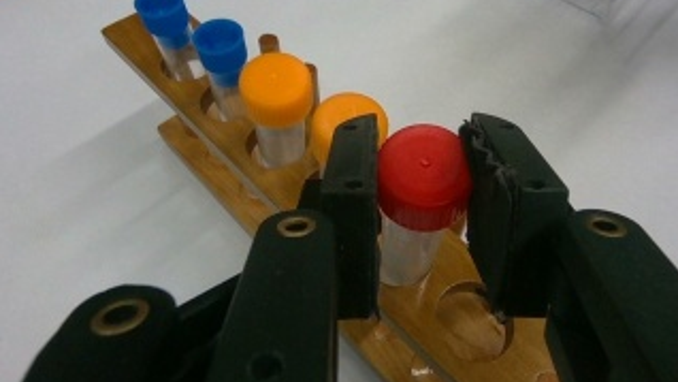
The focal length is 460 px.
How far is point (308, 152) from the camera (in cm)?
16.7
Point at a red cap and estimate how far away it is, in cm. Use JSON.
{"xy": [425, 176], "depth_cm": 9.0}
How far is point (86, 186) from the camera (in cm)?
25.4
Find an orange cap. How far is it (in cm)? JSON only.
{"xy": [273, 82], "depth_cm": 13.4}
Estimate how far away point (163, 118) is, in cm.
28.4
